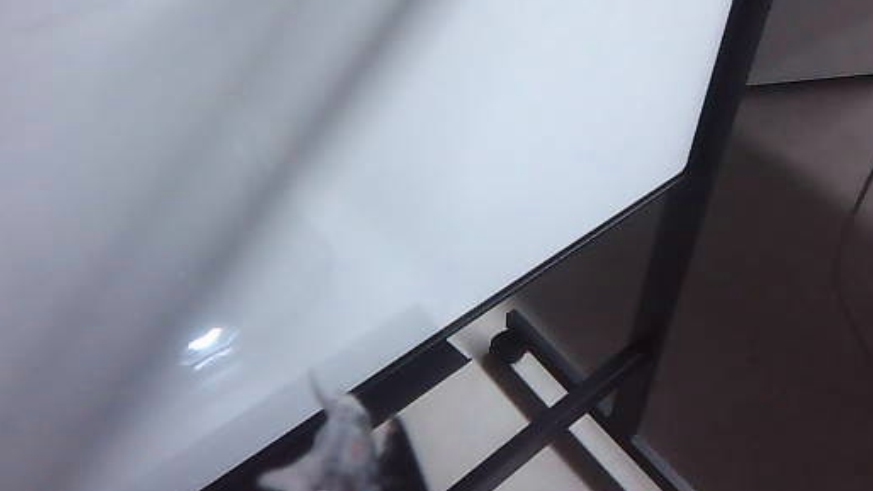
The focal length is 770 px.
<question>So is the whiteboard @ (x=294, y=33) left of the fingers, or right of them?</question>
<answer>left</answer>
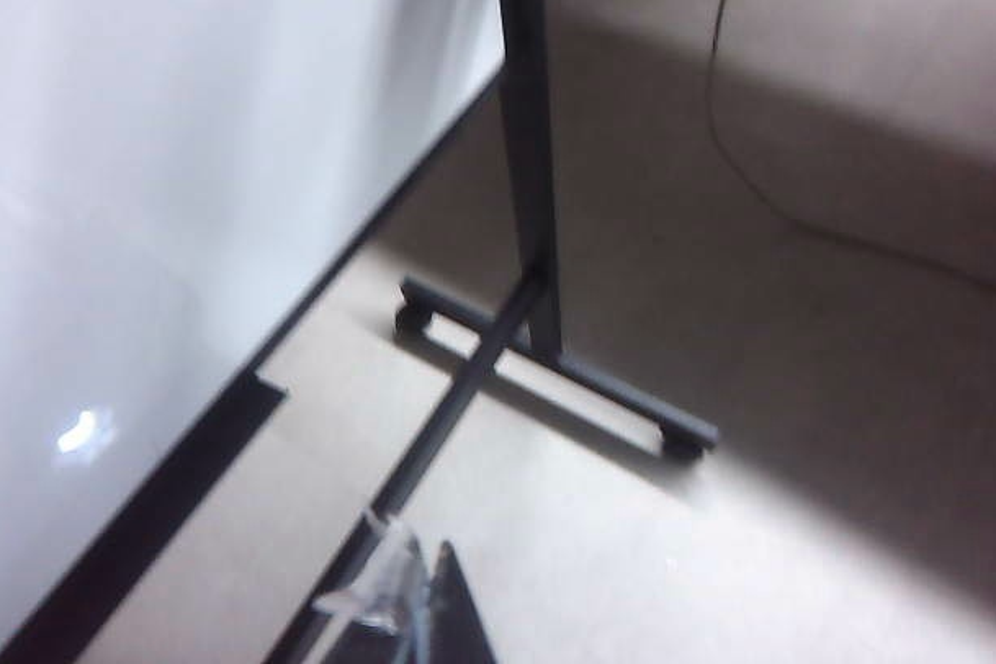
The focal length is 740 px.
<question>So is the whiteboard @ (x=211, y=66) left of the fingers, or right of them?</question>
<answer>left</answer>
